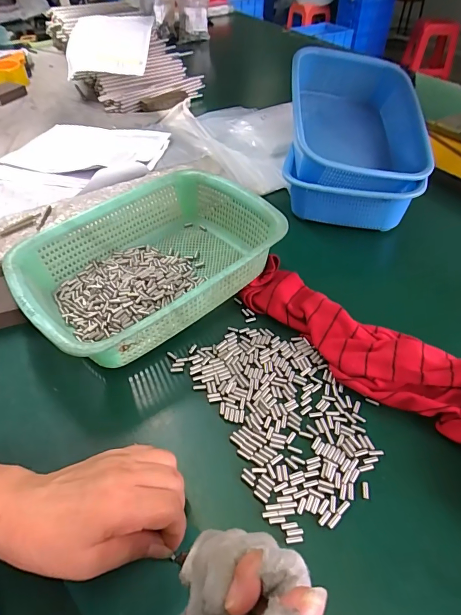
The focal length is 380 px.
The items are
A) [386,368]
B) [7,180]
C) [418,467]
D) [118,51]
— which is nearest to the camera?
[418,467]

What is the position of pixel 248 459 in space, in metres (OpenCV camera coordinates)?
(0.016, 0.137, 0.339)

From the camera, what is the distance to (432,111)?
3.249 feet

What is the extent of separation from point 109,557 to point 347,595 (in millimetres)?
172

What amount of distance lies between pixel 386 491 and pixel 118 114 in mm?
969

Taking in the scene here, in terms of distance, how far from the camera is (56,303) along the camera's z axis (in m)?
0.474

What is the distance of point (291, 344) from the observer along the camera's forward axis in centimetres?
42.7

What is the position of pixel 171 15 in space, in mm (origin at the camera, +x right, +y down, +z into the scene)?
(-223, -1100, 1424)

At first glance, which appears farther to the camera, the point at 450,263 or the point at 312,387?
the point at 450,263

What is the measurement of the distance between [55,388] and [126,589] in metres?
0.204

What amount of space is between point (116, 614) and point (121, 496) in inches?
3.51

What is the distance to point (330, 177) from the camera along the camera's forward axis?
1.803 feet

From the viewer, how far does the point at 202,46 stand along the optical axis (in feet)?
4.791

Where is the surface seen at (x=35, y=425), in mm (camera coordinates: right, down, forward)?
(-189, 114, 366)

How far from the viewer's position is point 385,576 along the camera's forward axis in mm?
279

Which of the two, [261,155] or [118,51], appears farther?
[118,51]

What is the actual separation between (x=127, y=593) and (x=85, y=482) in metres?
0.087

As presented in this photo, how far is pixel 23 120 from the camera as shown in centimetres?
90.9

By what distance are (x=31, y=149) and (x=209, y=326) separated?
23.87 inches

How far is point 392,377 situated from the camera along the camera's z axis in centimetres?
36.9

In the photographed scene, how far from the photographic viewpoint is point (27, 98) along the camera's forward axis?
100.6 centimetres

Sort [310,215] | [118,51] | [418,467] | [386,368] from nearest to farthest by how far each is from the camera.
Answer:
[418,467] < [386,368] < [310,215] < [118,51]

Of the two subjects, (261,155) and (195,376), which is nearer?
(195,376)
